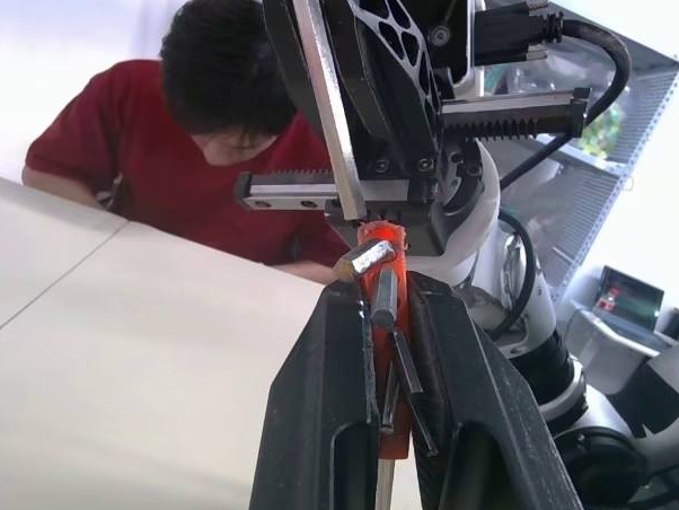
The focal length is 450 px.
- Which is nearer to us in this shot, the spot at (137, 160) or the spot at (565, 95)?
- the spot at (565, 95)
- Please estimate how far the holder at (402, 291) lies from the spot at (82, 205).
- approximately 698 mm
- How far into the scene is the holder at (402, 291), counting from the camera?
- approximately 86 mm
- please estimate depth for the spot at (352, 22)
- approximately 79 mm
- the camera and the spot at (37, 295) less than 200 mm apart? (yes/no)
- no
